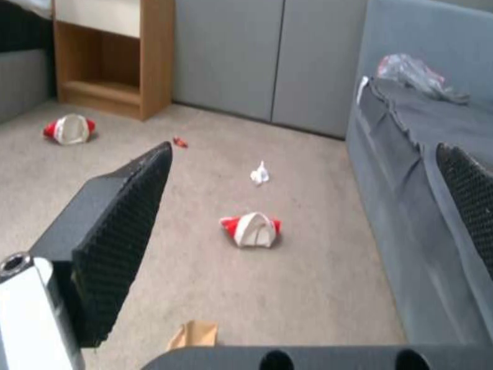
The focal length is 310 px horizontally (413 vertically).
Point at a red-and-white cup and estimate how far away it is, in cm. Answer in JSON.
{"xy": [251, 229], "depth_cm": 73.5}
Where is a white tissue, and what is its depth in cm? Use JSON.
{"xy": [259, 175], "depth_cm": 103.9}
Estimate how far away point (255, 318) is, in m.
0.57
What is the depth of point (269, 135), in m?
1.39
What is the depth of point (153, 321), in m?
0.53
